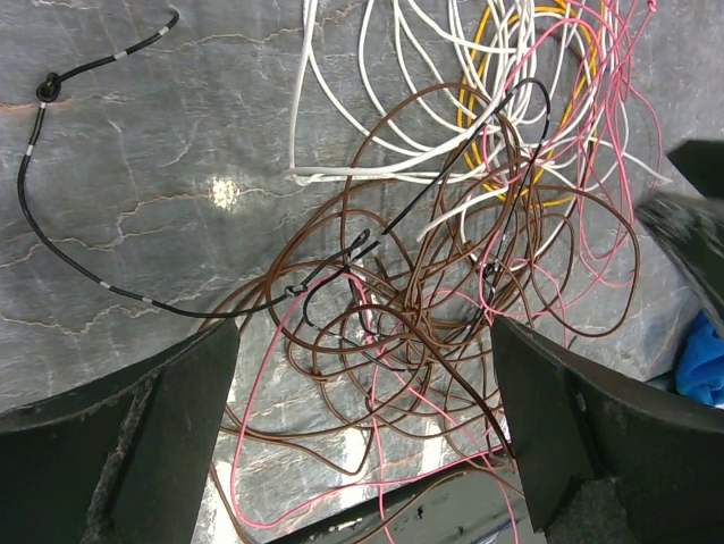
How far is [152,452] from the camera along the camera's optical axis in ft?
0.299

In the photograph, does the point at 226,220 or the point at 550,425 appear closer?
the point at 550,425

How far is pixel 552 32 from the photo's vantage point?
0.228m

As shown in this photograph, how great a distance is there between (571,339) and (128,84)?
0.987 feet

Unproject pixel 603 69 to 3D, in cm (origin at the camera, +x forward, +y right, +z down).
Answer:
(26.0, 14.3, -12.0)

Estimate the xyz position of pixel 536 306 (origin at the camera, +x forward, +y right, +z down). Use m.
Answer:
(0.278, 0.110, 0.022)

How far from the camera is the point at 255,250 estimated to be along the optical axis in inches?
6.61

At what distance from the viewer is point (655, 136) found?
31.2cm

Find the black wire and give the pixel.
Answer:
(60, 252)

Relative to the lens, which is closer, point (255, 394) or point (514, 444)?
point (514, 444)

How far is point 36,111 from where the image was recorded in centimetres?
12.4

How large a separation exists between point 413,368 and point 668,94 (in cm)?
27.2

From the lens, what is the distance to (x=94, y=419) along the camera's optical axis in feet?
0.238

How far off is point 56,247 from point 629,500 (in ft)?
0.501

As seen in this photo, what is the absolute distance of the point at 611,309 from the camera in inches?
13.18

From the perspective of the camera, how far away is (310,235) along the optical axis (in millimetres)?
178

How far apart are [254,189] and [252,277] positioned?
0.109 feet

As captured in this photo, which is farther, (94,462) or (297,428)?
(297,428)
